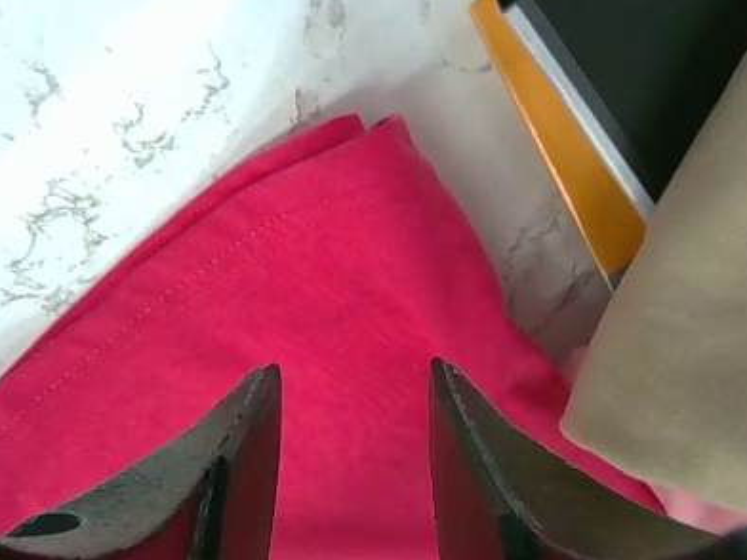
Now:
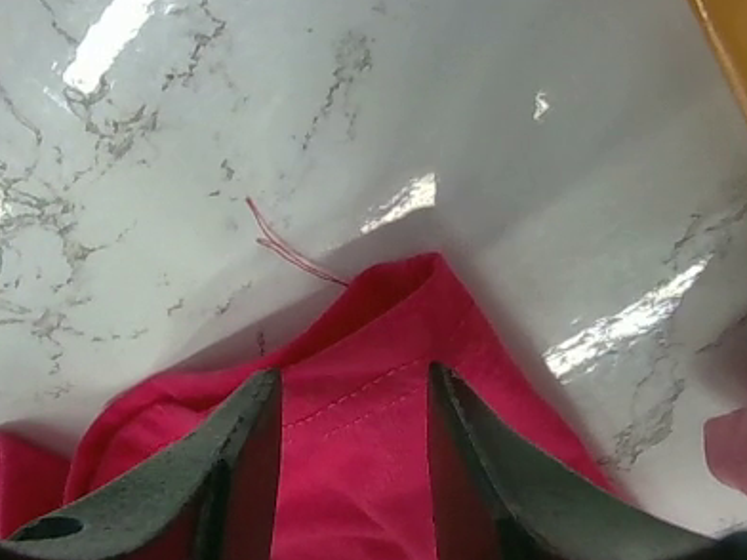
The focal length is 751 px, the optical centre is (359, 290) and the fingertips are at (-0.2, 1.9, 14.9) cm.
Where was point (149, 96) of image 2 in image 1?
[171, 125]
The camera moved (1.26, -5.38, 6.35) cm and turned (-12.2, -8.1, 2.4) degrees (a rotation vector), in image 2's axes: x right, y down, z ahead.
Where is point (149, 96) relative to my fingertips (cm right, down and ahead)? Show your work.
Match in image 1: (171, 125)
Lens distortion: small
Corrected for the turn = (171, 125) rotated by (12.2, 8.1, -2.4) degrees = (261, -40)
Parallax in y = -40 - 96 = -136 px
Pixels from centre = -40 - 290 = -330 px
Depth = (focal length * move down - pixels from centre * move ahead) / parallax = (751 * (-5.38) - (-330) * 6.35) / (-136) = (-4040.38 - (-2095.5)) / (-136) = -1944.88 / (-136) = 14.3 cm
Right of the camera = (x - centre x) * depth / focal length = (149 - 359) * 14.3 / 751 = -4.0 cm
Down from the camera = (y - centre y) * depth / focal length = (96 - 290) * 14.3 / 751 = -3.7 cm
Offset = (right, down, depth) - fingertips = (-4.0, -3.7, 14.3) - (-0.2, 1.9, 14.9) = (-3.8, -5.6, -0.6) cm
Between the fingers? no
